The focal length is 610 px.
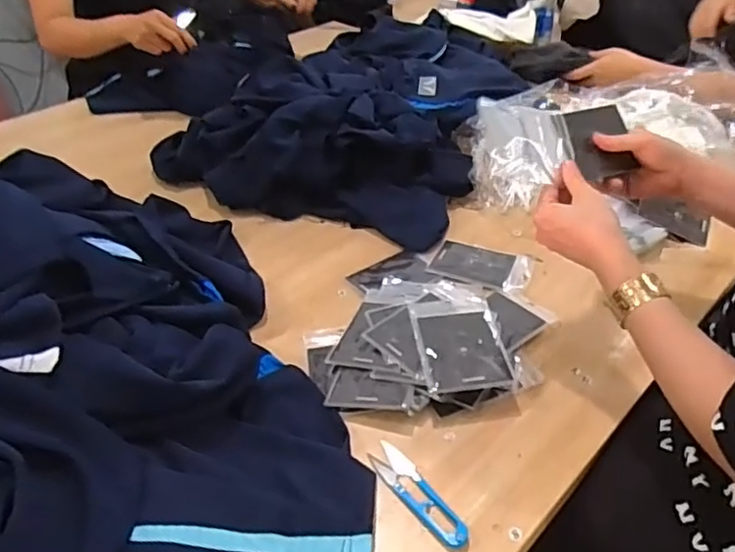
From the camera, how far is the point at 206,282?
0.70 m

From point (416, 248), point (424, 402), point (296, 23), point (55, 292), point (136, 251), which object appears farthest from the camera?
point (296, 23)

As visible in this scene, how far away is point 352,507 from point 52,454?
0.772ft

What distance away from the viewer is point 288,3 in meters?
1.23

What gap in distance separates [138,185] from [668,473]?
31.90 inches

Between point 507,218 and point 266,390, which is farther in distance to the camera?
point 507,218

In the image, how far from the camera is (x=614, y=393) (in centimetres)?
63.1

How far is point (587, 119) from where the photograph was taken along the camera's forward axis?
0.65 m

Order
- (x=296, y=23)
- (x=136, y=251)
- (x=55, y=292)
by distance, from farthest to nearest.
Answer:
(x=296, y=23), (x=136, y=251), (x=55, y=292)

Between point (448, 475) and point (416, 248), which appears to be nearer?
point (448, 475)

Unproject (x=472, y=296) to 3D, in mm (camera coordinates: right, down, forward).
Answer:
(122, 23, 710)

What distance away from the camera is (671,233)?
32.67 inches

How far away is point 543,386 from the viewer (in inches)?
25.34

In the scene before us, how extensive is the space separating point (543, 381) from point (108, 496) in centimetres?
42.1

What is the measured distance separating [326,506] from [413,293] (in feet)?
0.92

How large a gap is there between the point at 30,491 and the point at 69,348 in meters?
0.12

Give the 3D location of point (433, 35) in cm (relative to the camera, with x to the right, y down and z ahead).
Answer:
(13.3, -48.0, 119.4)

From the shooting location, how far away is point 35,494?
42.6cm

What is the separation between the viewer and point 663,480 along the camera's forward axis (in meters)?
0.55

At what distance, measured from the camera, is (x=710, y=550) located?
1.648 feet

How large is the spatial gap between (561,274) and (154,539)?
548 mm

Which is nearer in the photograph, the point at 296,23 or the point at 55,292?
the point at 55,292

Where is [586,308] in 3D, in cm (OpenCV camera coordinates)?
(25.9, 3.9, 71.6)
